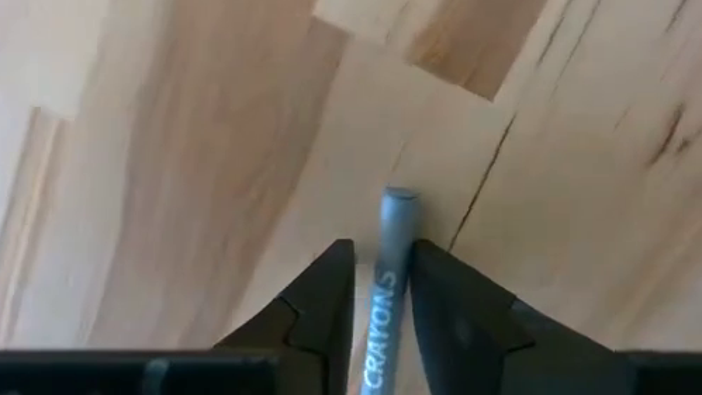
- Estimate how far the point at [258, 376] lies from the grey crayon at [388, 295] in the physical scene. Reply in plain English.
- 0.073 m or so.
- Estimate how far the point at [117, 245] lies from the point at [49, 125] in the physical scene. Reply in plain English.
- 0.033 m or so.
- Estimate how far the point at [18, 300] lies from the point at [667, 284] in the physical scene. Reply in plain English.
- 0.163 m or so.
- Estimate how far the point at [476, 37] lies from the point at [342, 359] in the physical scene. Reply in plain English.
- 0.068 m or so.
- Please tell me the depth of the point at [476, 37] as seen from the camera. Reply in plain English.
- I'd say 0.094 m.
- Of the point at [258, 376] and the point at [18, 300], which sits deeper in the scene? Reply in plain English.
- The point at [18, 300] lies farther out.
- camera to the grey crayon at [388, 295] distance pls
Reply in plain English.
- About 0.106 m.
